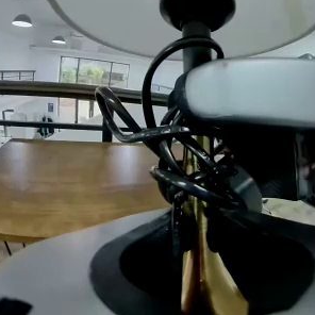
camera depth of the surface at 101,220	17 inches
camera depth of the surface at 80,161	27 inches
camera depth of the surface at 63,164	25 inches
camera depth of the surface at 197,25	3 inches
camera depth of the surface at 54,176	22 inches
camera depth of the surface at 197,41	3 inches
